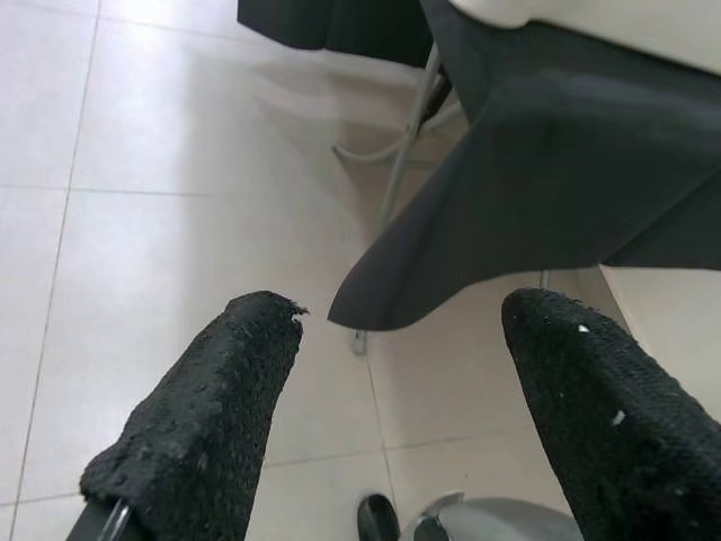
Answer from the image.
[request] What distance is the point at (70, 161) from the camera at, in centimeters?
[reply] 86.6 centimeters, roughly.
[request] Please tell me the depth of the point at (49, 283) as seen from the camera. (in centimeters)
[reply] I'd say 75.5 centimeters.
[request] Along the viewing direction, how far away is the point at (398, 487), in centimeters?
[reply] I'd say 76.7 centimeters.
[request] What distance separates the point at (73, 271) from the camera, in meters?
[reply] Roughly 0.781 meters.
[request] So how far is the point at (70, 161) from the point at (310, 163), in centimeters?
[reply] Just about 47.1 centimeters.
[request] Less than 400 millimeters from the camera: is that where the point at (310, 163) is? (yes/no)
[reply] No.
